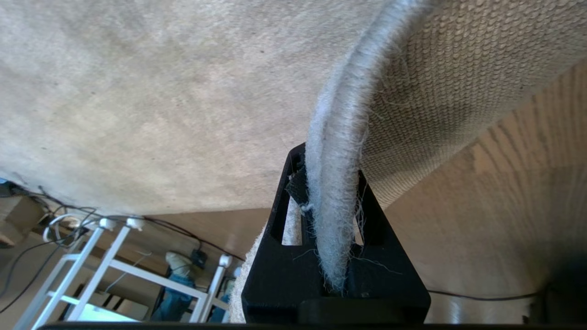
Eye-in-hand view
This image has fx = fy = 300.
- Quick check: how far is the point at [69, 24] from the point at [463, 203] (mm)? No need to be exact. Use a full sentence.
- Between the point at [69, 24] and the point at [463, 203], the distance is 576 mm.
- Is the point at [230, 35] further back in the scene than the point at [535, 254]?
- no
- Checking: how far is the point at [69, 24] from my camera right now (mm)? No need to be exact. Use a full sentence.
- The depth of the point at [69, 24] is 343 mm.
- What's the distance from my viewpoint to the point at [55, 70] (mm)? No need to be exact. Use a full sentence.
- The distance between the camera and the point at [55, 70] comes out to 426 mm.
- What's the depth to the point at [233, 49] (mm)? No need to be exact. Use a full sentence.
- The z-distance from the camera to the point at [233, 49] is 312 mm.
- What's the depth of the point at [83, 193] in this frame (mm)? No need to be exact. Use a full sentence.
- The distance between the lens and the point at [83, 193] is 958 mm.
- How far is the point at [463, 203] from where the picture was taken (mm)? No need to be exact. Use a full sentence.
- Looking through the camera, the point at [463, 203] is about 459 mm away.
